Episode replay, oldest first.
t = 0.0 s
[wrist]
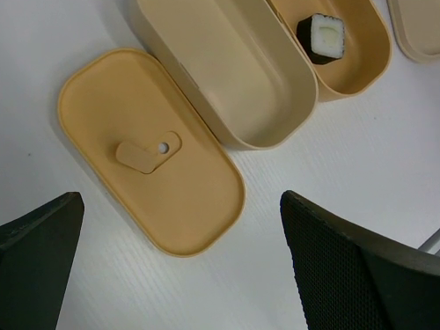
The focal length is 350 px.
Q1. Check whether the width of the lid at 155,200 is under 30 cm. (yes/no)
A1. yes

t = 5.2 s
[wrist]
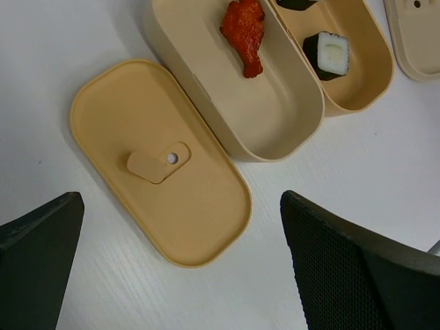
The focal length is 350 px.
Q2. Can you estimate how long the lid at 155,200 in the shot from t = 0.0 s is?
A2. approximately 18.7 cm

